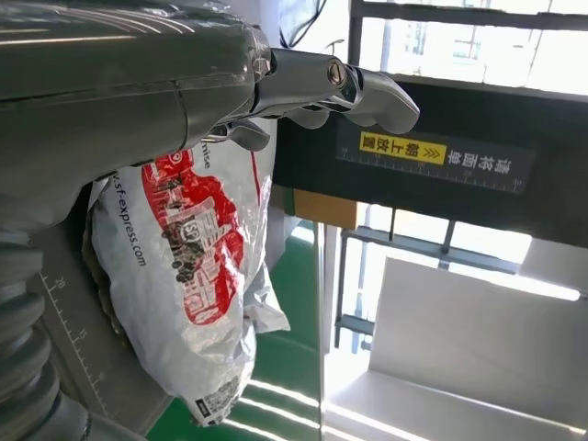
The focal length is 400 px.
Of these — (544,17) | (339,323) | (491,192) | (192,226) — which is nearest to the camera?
(192,226)

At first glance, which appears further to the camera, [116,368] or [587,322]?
[587,322]

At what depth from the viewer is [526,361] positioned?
1.96 m

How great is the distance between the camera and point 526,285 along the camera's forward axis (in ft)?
6.14

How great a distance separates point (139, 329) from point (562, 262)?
2.03m

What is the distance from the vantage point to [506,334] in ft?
6.36

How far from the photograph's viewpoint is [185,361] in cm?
24.7

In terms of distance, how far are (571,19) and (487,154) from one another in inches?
65.74

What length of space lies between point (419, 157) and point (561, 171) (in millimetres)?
112

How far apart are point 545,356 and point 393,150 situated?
6.922 ft

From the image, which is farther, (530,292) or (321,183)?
(530,292)

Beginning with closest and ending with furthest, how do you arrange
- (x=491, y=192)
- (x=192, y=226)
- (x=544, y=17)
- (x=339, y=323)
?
(x=192, y=226), (x=491, y=192), (x=544, y=17), (x=339, y=323)

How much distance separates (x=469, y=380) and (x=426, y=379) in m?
0.22

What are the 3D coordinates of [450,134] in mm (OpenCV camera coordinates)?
(131, -72, 326)

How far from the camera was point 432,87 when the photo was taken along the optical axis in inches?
12.42

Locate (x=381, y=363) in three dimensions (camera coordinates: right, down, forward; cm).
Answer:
(49.3, 80.0, 219.3)

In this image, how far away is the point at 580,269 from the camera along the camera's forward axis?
175.3 centimetres

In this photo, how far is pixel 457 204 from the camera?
0.35 m

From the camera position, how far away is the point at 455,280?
190.8cm

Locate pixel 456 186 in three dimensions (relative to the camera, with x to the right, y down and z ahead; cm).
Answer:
(14.4, -3.1, 34.6)

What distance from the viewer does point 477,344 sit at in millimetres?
1999

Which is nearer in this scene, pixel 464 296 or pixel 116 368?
pixel 116 368

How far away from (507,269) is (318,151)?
181.8cm
